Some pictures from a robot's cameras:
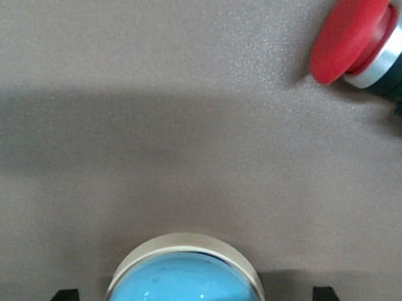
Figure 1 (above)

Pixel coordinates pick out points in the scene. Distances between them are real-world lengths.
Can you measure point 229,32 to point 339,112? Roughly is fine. Around 51 mm.
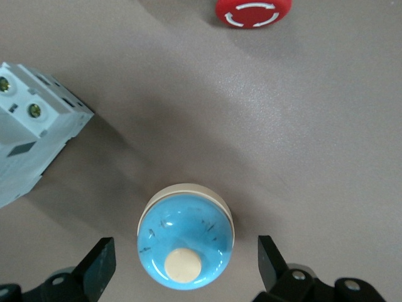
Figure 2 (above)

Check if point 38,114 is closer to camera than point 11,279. Yes
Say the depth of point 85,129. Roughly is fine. About 156 mm from the camera.
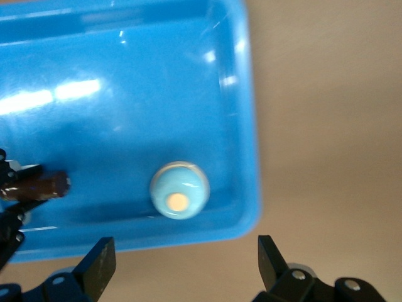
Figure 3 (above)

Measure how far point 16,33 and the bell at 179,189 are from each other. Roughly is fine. That's roughly 226 mm.
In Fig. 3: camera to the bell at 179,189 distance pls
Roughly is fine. It's 250 mm away.
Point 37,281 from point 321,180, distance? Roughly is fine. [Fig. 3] Just about 388 mm.
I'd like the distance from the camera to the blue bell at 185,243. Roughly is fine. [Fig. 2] About 131 mm from the camera.
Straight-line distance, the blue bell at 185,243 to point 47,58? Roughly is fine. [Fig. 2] I get 137 mm.
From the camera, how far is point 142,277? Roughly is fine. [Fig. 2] Roughly 177 mm.
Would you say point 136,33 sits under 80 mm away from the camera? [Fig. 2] No
